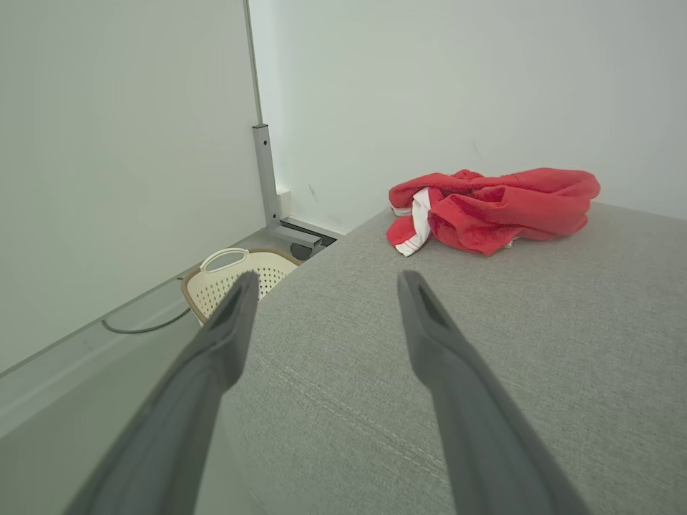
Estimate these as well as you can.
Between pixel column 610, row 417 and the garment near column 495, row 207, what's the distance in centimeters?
19.6 cm
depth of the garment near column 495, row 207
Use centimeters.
34.5 cm
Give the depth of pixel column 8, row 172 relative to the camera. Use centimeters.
52.4 cm
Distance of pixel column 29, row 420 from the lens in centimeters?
58.8 cm
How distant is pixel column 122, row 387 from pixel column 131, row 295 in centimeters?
20.2 cm
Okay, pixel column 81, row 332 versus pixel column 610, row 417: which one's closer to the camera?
pixel column 610, row 417
